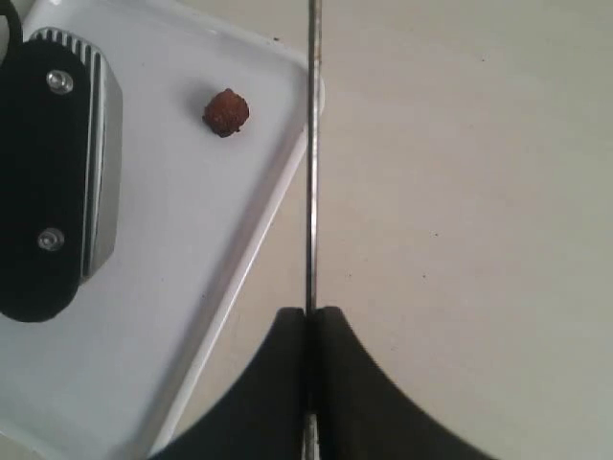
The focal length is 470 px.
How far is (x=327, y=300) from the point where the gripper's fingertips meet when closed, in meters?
0.14

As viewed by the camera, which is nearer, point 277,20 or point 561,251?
point 561,251

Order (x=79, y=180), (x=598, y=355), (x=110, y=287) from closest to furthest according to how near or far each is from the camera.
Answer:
1. (x=79, y=180)
2. (x=598, y=355)
3. (x=110, y=287)

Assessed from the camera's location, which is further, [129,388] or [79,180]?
[129,388]

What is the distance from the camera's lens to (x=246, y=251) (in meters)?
0.26

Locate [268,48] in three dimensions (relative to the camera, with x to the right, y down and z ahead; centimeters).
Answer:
(-2.1, -9.6, 27.8)

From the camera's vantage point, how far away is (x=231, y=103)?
0.856 ft

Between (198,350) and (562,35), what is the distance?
269 millimetres

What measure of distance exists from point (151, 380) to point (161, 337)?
0.076 feet

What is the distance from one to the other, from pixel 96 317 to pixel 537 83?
28.1 cm

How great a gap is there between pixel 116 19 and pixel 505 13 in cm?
23.5

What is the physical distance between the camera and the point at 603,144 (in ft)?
0.85

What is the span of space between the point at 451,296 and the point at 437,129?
93 millimetres

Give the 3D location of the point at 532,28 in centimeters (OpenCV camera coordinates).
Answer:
(13.0, -10.5, 27.3)

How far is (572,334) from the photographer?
0.803 feet

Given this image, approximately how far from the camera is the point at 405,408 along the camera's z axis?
0.244 feet

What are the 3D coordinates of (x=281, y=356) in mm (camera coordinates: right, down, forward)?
(-5, 28, 91)

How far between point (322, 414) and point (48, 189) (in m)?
0.11

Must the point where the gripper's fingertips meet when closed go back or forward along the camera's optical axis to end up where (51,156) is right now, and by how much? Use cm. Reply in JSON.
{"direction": "forward", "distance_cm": 2.3}

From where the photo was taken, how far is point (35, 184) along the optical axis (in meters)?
0.14

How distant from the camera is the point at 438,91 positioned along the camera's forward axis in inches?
10.72

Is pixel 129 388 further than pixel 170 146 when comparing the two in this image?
No

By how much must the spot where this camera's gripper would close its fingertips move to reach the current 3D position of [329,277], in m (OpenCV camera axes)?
(0.012, 0.002, 0.141)

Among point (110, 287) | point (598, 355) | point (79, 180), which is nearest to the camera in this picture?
point (79, 180)

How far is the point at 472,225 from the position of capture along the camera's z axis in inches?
10.17

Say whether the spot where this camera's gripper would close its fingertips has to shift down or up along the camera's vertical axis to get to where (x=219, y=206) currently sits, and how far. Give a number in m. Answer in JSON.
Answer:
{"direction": "up", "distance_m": 0.037}

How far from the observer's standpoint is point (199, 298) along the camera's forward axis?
0.867 feet
